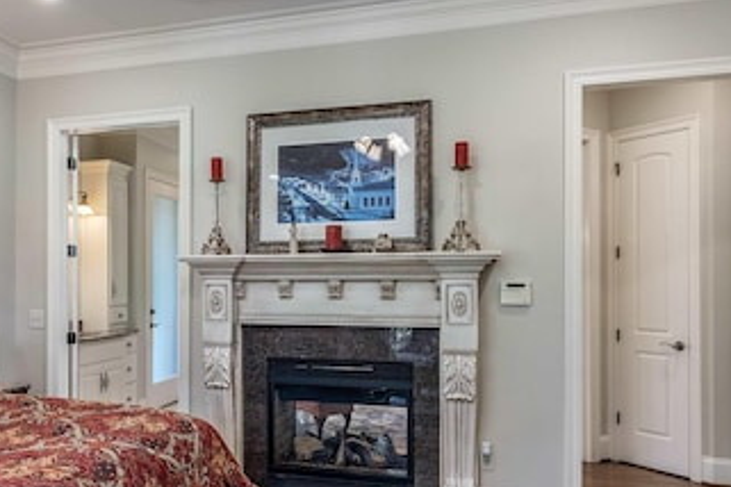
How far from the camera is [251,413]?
3892 millimetres

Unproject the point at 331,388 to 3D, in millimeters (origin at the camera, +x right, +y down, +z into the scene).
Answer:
(-213, 836, 3918)

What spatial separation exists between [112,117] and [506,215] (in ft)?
8.01

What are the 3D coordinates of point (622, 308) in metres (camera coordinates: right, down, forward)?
(1.79, 0.48, 5.31)

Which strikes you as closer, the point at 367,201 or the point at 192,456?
the point at 192,456

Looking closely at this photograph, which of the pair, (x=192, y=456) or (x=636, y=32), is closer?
(x=192, y=456)

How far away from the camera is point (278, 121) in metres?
3.99

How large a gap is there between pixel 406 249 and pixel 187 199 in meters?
1.35

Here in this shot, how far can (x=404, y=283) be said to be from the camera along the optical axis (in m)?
3.77

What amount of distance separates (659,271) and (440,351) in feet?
6.99

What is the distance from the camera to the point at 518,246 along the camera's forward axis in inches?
150

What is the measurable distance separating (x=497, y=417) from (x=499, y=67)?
6.12ft

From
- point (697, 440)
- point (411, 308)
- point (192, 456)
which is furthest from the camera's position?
point (697, 440)

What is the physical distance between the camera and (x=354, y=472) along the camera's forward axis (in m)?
3.87

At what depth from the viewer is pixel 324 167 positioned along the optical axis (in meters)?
3.92

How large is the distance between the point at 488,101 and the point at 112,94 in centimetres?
227

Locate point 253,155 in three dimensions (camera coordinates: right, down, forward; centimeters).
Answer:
(-67, -51, 399)

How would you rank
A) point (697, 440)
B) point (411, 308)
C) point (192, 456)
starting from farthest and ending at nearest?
point (697, 440) → point (411, 308) → point (192, 456)

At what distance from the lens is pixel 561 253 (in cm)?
376

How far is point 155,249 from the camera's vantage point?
6.67 m

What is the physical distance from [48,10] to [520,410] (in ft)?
11.2

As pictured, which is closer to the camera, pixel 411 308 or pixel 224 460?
pixel 224 460

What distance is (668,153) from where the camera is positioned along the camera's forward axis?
5131 mm
